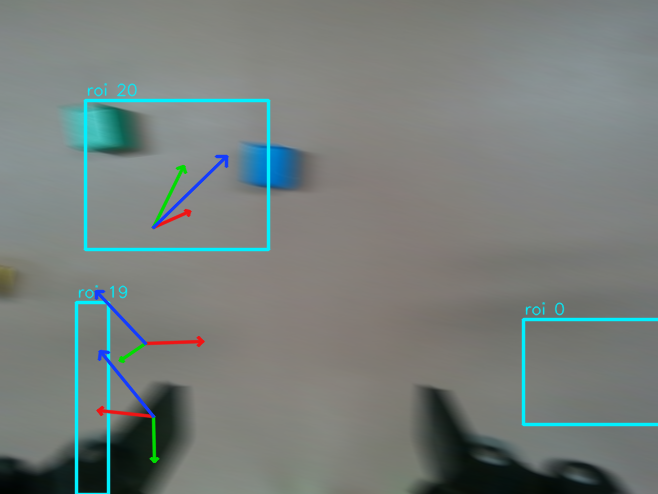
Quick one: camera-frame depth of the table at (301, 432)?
From the viewpoint of this photo, the table at (301, 432) is 61.4 centimetres away.

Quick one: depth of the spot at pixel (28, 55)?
The camera is separated from the spot at pixel (28, 55) by 53.5 centimetres.

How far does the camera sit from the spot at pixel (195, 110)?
The picture puts the spot at pixel (195, 110) at a depth of 53.6 centimetres.

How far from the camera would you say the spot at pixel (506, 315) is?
The spot at pixel (506, 315) sits 56.2 centimetres from the camera.

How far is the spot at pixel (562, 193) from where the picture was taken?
The estimated depth of the spot at pixel (562, 193) from the camera is 52.7 centimetres.

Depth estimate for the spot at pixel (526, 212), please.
Seen from the camera, the spot at pixel (526, 212) lies at a depth of 53.5 centimetres.

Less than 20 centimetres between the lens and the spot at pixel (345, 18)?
No.

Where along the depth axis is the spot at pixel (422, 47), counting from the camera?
Relative to the camera, the spot at pixel (422, 47) sits at a depth of 50.5 centimetres.

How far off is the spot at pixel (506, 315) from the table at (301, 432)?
Measured in 3D, the distance from the table at (301, 432) to the spot at pixel (506, 315) is 34.8 centimetres.

